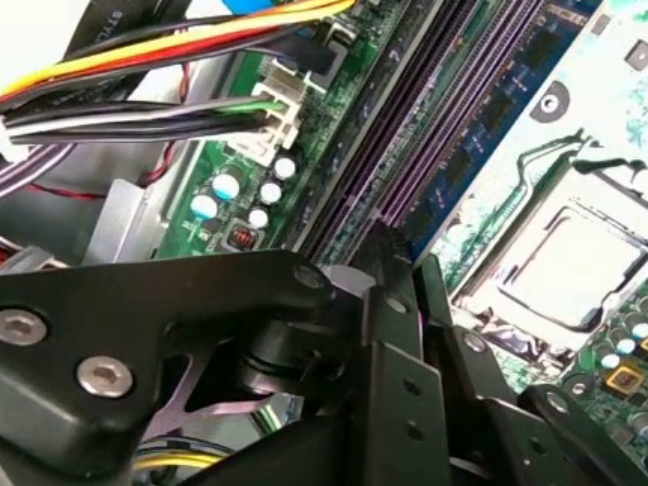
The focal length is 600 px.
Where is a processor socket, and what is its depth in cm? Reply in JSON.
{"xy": [587, 239], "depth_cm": 18.4}
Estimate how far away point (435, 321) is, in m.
0.132
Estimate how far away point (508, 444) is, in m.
0.090
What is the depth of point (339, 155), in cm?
16.3
